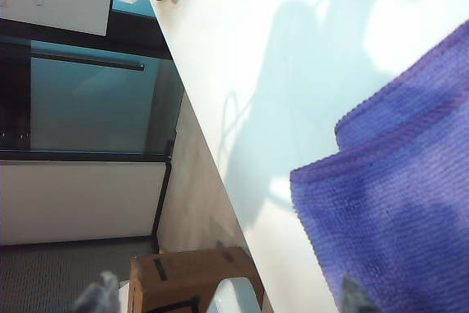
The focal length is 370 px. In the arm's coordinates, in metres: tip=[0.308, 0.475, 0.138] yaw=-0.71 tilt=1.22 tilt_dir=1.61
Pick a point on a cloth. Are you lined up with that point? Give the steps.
Cloth: pixel (414, 212)
Spot straight below the gripper: (440, 265)
Error right in the image ≈ -0.008 m
Error up in the image ≈ 0.018 m
Image right, in the arm's axes = (cos(yaw), sin(yaw)) = (cos(-0.71), sin(-0.71)) = (0.758, -0.652)
Image up, in the arm's axes = (-sin(yaw), cos(yaw)) = (0.652, 0.758)
Move = error right × image right + error up × image up = -0.008 × (0.758, -0.652) + 0.018 × (0.652, 0.758) = (0.006, 0.019) m
Goal = tip + move = (0.308, 0.475) + (0.006, 0.019) = (0.314, 0.494) m
Length of the move = √(0.006² + 0.019²) = 0.01992 m
Lined up (within 0.02 m)? 0.01992 < 0.02, so yes
